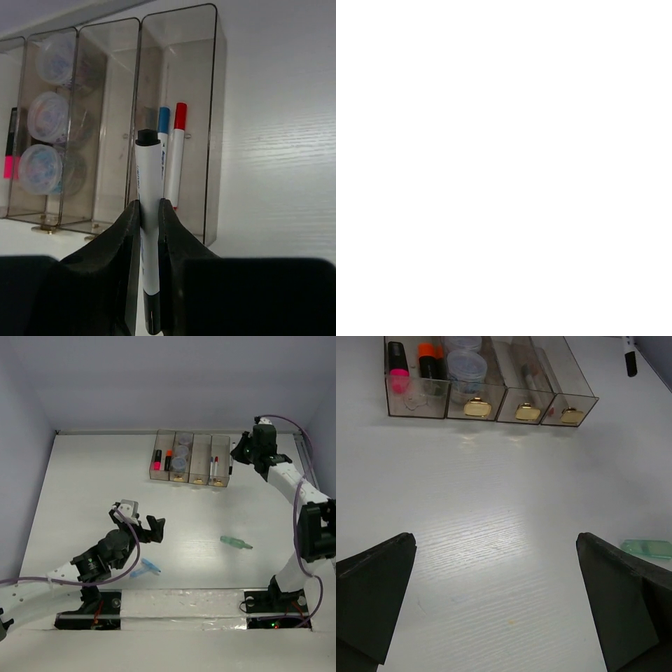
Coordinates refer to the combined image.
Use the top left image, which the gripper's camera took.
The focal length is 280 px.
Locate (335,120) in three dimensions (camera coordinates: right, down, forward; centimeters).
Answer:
(15.8, -4.5, 26.3)

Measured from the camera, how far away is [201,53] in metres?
0.31

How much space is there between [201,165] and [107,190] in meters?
0.12

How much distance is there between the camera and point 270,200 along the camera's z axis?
27.7 centimetres

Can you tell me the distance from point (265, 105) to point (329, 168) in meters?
0.09

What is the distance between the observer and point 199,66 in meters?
0.31

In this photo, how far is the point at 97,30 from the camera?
0.32 m

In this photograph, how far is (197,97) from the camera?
0.31 m

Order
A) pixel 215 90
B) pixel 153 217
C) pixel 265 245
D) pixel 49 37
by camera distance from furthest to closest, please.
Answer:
pixel 49 37
pixel 215 90
pixel 265 245
pixel 153 217

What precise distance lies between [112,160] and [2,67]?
0.854 feet

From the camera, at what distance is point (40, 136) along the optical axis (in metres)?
0.32

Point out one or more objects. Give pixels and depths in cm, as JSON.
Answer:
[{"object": "white black-capped pen", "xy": [149, 168], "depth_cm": 12.6}]

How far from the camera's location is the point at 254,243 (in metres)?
0.28

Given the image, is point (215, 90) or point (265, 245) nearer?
point (265, 245)

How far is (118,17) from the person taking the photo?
0.36 meters

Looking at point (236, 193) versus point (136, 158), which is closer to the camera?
point (136, 158)

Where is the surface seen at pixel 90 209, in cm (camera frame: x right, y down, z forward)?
(-9.9, 5.3, 34.8)

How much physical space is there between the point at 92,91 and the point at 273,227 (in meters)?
0.26
